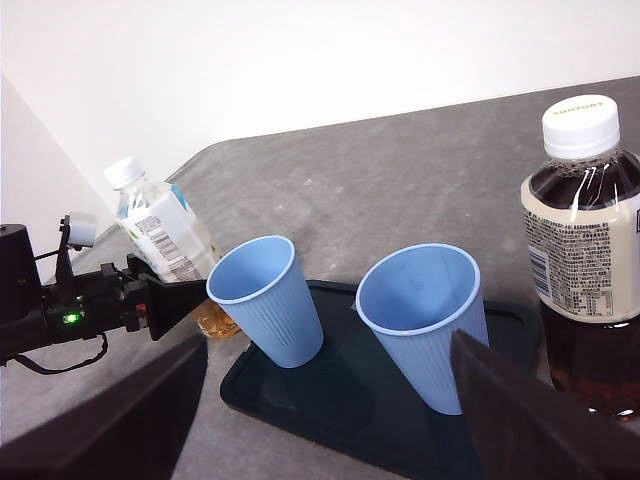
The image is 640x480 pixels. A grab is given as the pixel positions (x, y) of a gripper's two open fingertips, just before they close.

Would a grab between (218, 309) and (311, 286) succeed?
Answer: Yes

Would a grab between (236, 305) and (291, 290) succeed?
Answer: No

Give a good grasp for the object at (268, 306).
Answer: [[220, 318], [307, 261]]

